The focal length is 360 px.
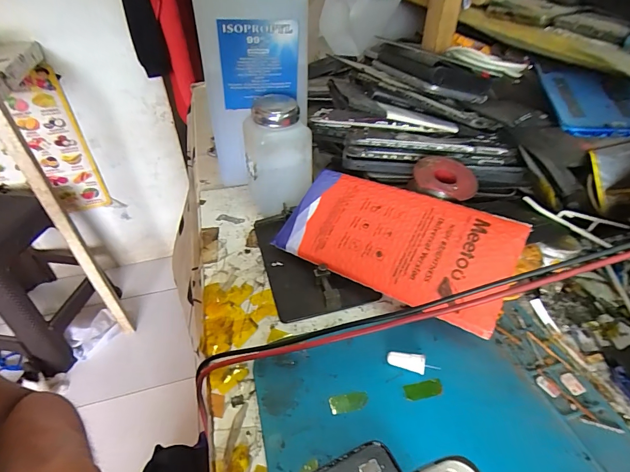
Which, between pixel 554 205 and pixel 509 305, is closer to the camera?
pixel 509 305

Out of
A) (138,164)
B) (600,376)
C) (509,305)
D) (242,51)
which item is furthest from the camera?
(138,164)

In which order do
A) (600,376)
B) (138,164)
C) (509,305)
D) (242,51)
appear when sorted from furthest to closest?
(138,164)
(242,51)
(509,305)
(600,376)

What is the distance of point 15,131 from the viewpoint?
822 mm

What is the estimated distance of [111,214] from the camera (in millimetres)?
1444

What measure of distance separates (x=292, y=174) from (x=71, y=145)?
1.252 metres

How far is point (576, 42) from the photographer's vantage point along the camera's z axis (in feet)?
0.944

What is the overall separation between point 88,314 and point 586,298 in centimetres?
157.3

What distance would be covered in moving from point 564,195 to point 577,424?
6.96 inches

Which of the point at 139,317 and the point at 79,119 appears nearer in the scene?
the point at 79,119

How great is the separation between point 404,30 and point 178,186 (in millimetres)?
1125

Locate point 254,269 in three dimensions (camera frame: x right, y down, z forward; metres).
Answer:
(-0.051, 0.027, 0.296)

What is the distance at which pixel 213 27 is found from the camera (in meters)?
0.300

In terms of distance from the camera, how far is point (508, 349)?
0.793 feet

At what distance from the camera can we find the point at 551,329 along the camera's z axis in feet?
0.833

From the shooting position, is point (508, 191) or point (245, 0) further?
point (508, 191)

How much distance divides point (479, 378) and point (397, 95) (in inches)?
9.85

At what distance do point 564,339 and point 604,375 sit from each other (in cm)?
2.8

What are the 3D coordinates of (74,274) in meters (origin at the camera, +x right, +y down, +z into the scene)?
(-1.062, 0.172, 1.576)

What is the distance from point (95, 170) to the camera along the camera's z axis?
1309 millimetres

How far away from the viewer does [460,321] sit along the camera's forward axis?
0.232m

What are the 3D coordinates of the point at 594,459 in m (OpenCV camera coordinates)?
(0.147, 0.118, 0.194)

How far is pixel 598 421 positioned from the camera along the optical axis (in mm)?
208
